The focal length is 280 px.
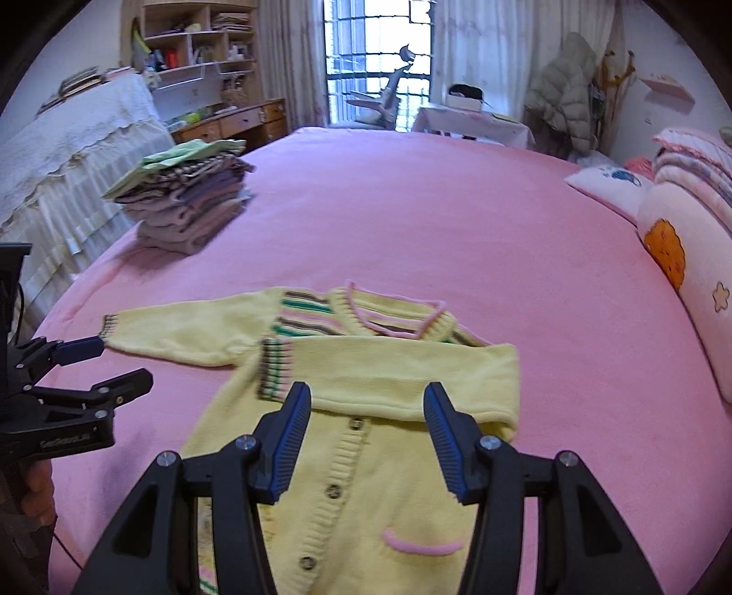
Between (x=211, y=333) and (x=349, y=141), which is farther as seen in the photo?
(x=349, y=141)

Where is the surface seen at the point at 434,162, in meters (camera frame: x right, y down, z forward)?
(0.221, -0.503, 0.802)

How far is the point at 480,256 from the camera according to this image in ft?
1.468

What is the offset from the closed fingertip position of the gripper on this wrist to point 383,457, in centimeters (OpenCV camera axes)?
(1.3, 9.0, 9.8)

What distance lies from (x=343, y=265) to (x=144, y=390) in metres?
0.329

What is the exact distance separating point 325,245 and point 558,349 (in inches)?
15.70

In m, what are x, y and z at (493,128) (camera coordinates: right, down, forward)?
(0.725, -1.077, 1.231)

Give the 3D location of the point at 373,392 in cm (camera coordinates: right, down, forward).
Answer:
(0.6, 7.3, 26.5)

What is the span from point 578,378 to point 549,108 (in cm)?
192.9

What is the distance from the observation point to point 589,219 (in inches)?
23.42

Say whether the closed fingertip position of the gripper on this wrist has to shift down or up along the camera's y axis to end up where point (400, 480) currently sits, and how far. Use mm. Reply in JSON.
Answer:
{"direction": "down", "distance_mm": 106}

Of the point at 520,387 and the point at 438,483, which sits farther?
the point at 520,387

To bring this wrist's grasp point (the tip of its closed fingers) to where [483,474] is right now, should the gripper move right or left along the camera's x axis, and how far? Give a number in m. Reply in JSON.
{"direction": "right", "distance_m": 0.033}

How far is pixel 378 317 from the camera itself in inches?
13.67

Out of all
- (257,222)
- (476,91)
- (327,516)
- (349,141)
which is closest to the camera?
(327,516)

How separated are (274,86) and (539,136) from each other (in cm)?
217.3

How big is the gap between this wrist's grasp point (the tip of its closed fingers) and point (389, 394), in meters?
0.140

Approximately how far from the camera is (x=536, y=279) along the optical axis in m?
0.410

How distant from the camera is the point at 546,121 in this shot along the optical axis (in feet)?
4.201

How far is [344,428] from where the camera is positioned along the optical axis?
24.7cm

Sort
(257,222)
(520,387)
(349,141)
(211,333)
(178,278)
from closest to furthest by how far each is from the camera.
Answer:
1. (520,387)
2. (211,333)
3. (178,278)
4. (257,222)
5. (349,141)

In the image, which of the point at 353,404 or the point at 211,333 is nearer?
the point at 353,404

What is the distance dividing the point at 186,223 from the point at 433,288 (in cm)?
47.8

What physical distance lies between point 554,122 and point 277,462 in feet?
7.044

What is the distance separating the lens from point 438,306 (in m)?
0.332

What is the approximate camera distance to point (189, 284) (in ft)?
1.318

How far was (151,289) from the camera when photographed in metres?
0.391
